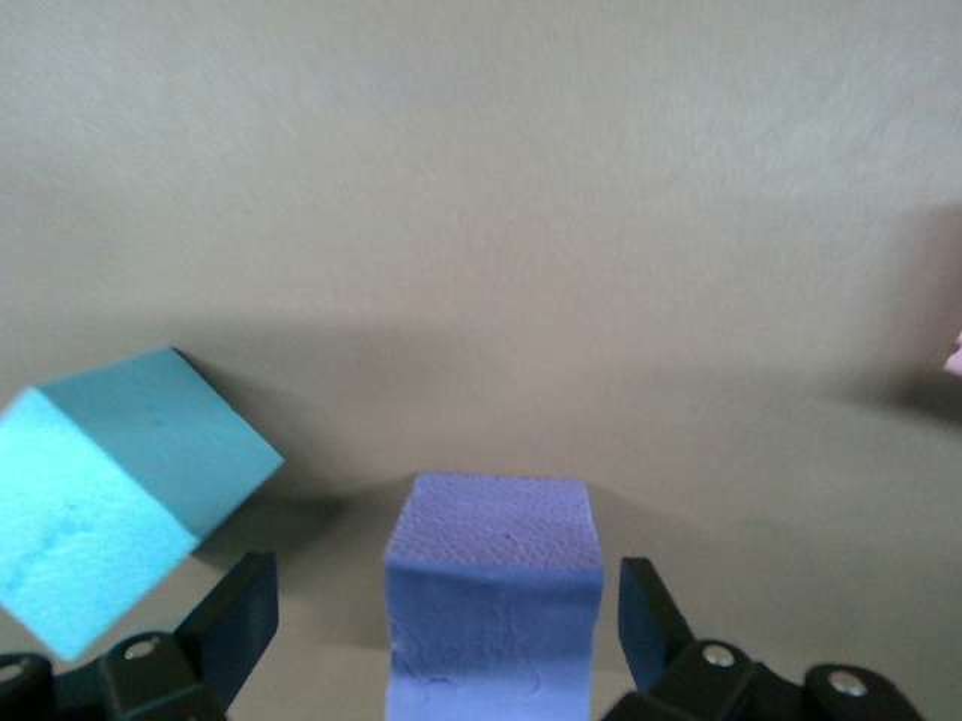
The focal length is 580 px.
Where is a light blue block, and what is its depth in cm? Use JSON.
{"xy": [128, 458], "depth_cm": 15.1}
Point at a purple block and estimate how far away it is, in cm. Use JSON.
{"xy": [492, 559], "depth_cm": 15.3}
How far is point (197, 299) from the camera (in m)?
0.20
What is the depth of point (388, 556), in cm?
15.3
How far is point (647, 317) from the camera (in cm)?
18.9
